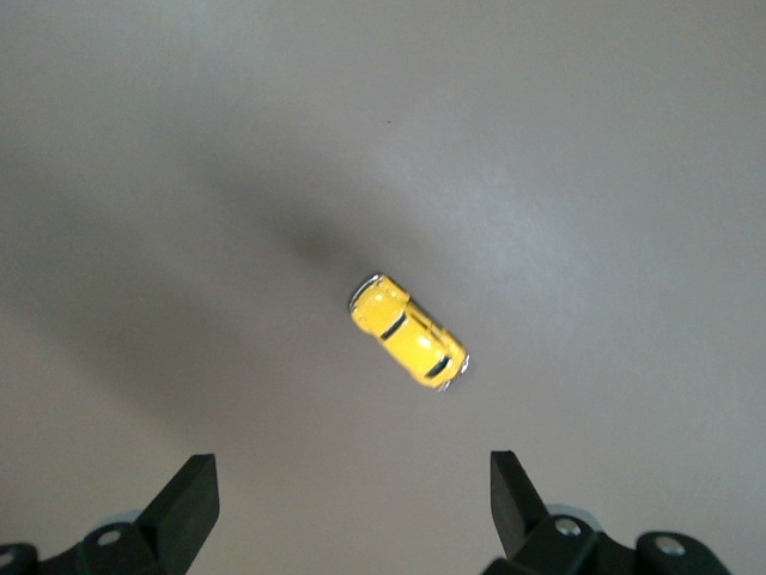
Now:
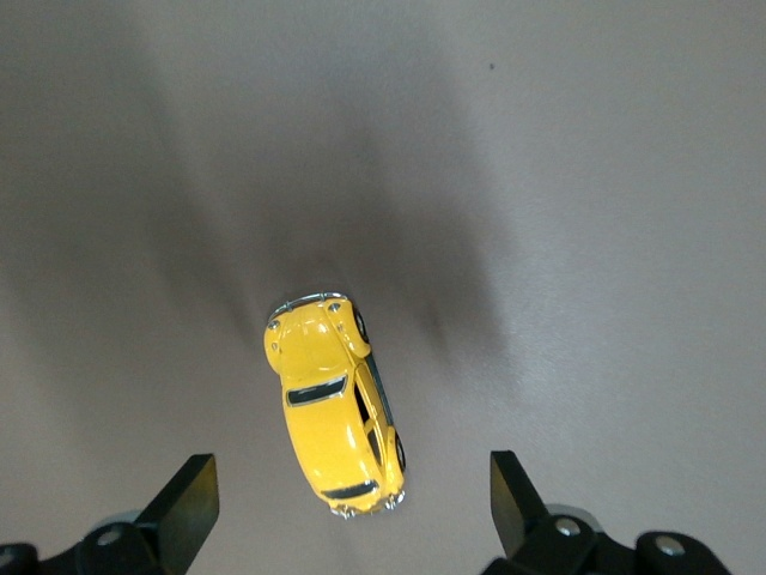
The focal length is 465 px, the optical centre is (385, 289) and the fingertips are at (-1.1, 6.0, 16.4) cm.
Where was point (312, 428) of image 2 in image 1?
[400, 346]
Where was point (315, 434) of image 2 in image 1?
[403, 348]
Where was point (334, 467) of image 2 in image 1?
[423, 360]
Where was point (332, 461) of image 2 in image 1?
[420, 358]
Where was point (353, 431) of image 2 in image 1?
[422, 336]
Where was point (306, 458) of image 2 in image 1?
[406, 363]
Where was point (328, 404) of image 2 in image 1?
[402, 330]
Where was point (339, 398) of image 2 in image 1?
[406, 324]
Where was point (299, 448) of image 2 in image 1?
[398, 358]
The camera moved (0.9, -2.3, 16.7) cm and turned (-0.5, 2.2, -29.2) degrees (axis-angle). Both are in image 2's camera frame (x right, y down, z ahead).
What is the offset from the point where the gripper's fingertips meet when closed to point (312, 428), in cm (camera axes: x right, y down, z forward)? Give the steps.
Same point in image 1: (400, 346)
Lens distortion: small
Without the rotation = (400, 346) rotated by (0.5, -2.2, 29.2) degrees = (354, 338)
Shift in y = 338 − 428 = -90 px
Pixels from centre = 338 − 289 = 49 px
Depth = (focal length × move down − pixels from centre × move ahead) / shift = (465 × (-2.3) − 49 × 16.7) / (-90) = (-1069.5 − 818.3) / (-90) = -1887.8 / (-90) = 21.0 cm
Right of the camera = (x − centre x) × depth / focal length = (312 − 385) × 21.0 / 465 = -3.3 cm
Down from the camera = (y − centre y) × depth / focal length = (428 − 289) × 21.0 / 465 = 6.3 cm
From the fingertips = (right, down, depth) − fingertips = (-3.3, 6.3, 21.0) − (-1.1, 6.0, 16.4) = (-2.2, 0.3, 4.6) cm
Is that point where the fingertips would close? no
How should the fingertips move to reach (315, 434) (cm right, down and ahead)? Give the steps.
Same point in image 1: (403, 348)
Lens distortion: small
Without the rotation = (403, 348) rotated by (0.5, -2.2, 29.2) degrees = (356, 341)
Shift in y = 341 − 434 = -93 px
Pixels from centre = 341 − 289 = 52 px
Depth = (focal length × move down − pixels from centre × move ahead) / shift = (465 × (-2.3) − 52 × 16.7) / (-93) = (-1069.5 − 868.4) / (-93) = -1937.9 / (-93) = 20.8 cm
Right of the camera = (x − centre x) × depth / focal length = (315 − 385) × 20.8 / 465 = -3.1 cm
Down from the camera = (y − centre y) × depth / focal length = (434 − 289) × 20.8 / 465 = 6.5 cm
From the fingertips = (right, down, depth) − fingertips = (-3.1, 6.5, 20.8) − (-1.1, 6.0, 16.4) = (-2.0, 0.5, 4.4) cm
Is that point where the fingertips would close? no
